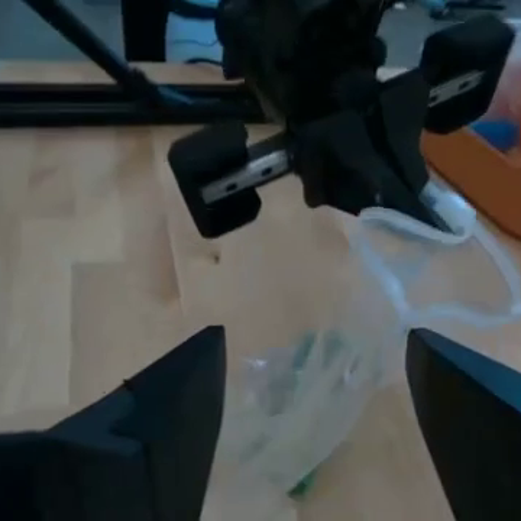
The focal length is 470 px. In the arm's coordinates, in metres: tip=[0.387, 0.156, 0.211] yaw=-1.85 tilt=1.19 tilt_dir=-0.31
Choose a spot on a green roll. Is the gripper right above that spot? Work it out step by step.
Green roll: pixel (310, 361)
Where the gripper would land: below the picture
Error right in the picture ≈ 0.040 m
Error up in the picture ≈ 0.151 m
Picture right, in the arm's axes = (cos(yaw), sin(yaw)) = (cos(-1.85), sin(-1.85)) = (-0.276, -0.961)
Picture up, in the arm's axes = (-sin(yaw), cos(yaw)) = (0.961, -0.276)
Move = error right × picture right + error up × picture up = 0.040 × (-0.276, -0.961) + 0.151 × (0.961, -0.276) = (0.134, -0.080) m
Target = tip + move = (0.387, 0.156) + (0.134, -0.080) = (0.521, 0.076) m
Distance to move = √(0.134² + (-0.080)²) = 0.156 m
Lined up (within 0.02 m)? 0.156 ≥ 0.02, so no
